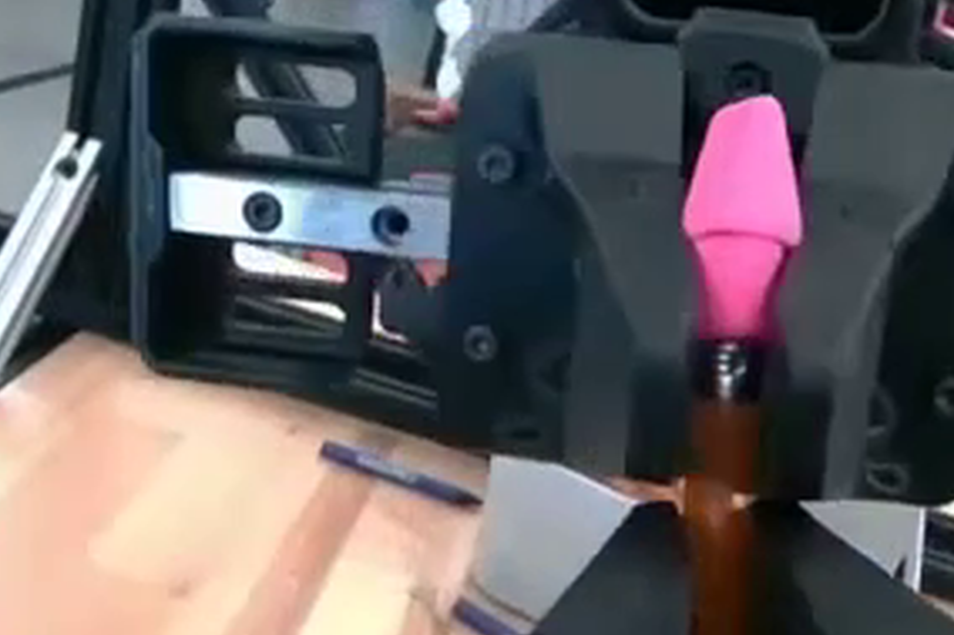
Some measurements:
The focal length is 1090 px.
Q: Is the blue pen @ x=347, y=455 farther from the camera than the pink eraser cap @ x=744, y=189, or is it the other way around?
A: Looks like the blue pen.
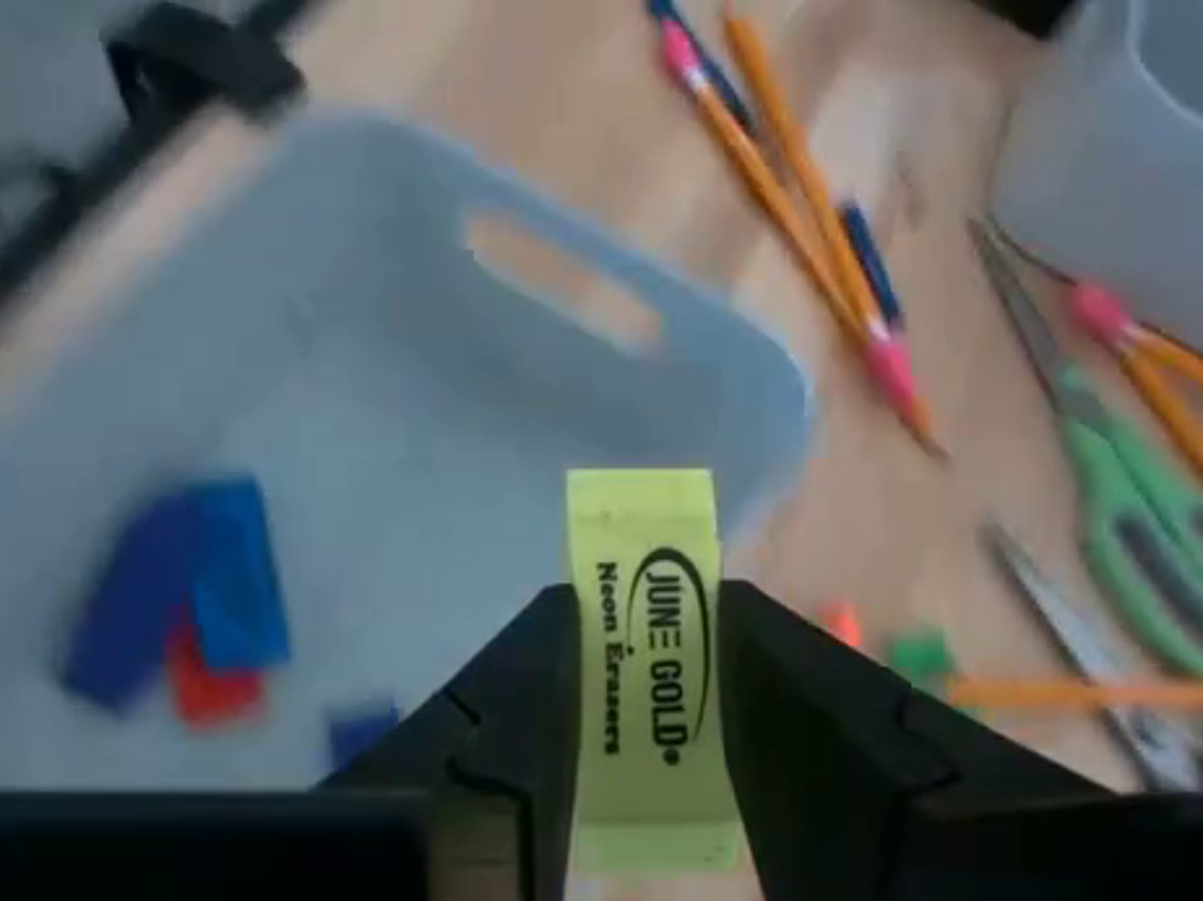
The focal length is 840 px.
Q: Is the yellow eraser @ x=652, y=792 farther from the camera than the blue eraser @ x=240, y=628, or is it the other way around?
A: Looks like the blue eraser.
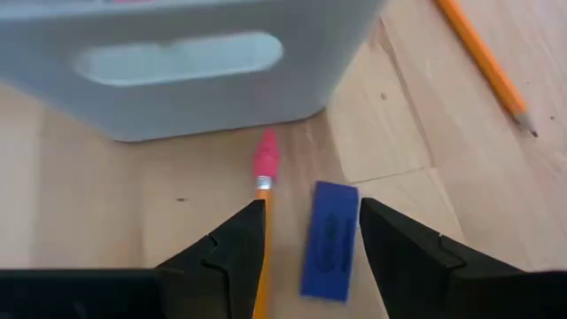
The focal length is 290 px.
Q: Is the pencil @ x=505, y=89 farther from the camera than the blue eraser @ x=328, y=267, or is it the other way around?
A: Looks like the pencil.
